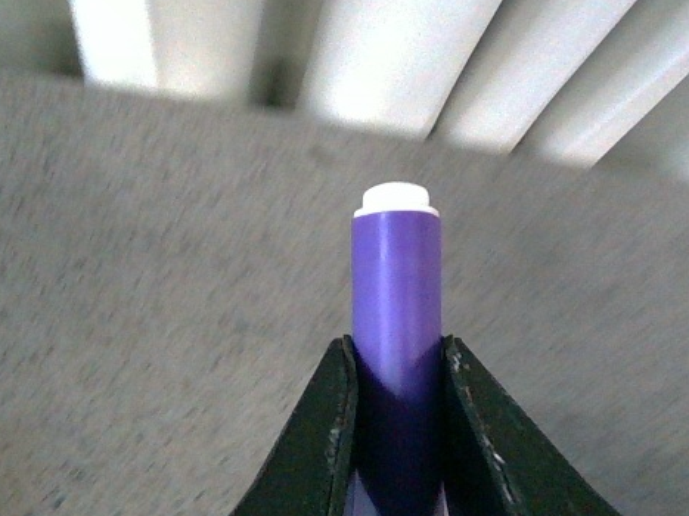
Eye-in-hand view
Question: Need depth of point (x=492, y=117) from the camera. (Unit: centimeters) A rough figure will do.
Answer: 33

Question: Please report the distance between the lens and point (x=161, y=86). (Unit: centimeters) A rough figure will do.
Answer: 32

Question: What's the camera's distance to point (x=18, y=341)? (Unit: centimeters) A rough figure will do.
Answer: 24

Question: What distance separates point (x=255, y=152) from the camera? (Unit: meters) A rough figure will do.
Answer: 0.31

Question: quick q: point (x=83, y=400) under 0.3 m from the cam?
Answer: Yes

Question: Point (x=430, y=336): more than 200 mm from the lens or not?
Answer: No

